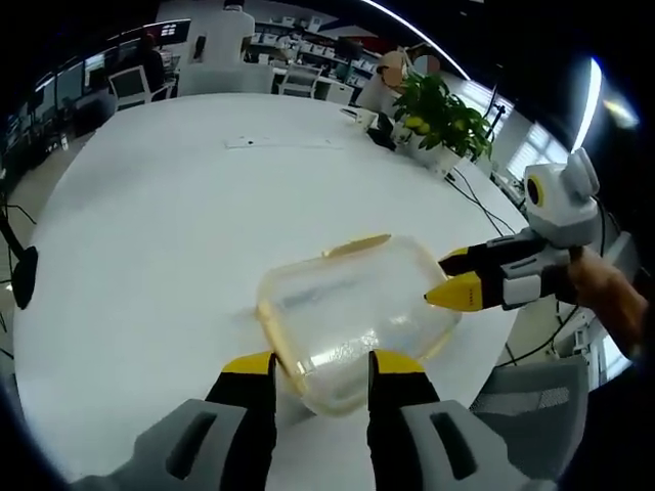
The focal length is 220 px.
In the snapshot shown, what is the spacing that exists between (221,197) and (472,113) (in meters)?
0.71

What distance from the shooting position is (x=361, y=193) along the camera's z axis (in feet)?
1.25

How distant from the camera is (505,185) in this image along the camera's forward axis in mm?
1987

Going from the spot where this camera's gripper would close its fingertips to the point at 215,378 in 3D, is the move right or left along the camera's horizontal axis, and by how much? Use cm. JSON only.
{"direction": "left", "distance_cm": 8.8}

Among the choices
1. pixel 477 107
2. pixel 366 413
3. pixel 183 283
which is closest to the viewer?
pixel 366 413

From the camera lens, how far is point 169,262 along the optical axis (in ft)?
0.62

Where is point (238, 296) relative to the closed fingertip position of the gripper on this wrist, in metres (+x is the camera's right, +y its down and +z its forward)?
(-0.081, -0.009, 0.072)

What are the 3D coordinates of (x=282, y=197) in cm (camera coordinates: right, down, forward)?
(-6.1, -8.1, 30.6)

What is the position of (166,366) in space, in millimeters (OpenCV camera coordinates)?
(-135, 97, 129)

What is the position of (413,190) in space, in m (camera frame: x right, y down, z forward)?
(0.215, -0.151, 0.479)

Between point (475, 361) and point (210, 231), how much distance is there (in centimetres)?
39.3

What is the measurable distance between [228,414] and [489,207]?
100.8cm

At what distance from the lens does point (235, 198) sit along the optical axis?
277mm

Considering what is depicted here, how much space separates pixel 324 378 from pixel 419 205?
16.13 inches

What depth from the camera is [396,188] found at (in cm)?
44.8

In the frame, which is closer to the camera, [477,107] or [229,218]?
[229,218]

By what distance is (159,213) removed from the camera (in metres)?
0.22

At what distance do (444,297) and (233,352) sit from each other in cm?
17.7

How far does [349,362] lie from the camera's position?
157 millimetres

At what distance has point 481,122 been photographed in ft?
1.47

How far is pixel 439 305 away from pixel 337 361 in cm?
9.1

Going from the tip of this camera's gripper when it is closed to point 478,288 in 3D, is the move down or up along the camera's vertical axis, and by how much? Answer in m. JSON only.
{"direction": "up", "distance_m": 0.025}

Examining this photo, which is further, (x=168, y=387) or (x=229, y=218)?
(x=229, y=218)

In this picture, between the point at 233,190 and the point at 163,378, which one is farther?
the point at 233,190

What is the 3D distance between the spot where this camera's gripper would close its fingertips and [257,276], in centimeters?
11.7

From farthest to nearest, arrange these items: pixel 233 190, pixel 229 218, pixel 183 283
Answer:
pixel 233 190 → pixel 229 218 → pixel 183 283

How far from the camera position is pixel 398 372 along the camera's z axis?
83mm
